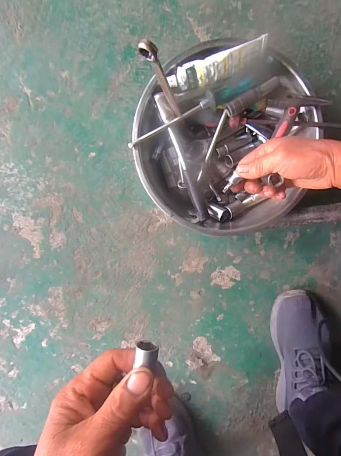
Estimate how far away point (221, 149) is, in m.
0.36
